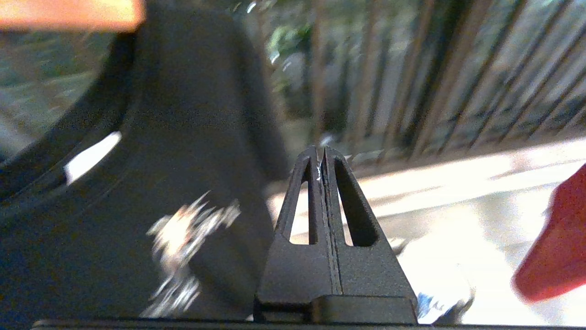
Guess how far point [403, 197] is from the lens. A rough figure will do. 47 inches, roughly.
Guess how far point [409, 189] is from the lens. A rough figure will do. 47 inches, roughly.
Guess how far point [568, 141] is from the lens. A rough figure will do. 51 inches, roughly.
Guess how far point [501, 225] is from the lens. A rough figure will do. 55 inches, roughly.
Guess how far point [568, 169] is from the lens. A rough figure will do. 49 inches, roughly.
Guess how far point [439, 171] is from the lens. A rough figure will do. 49 inches, roughly.
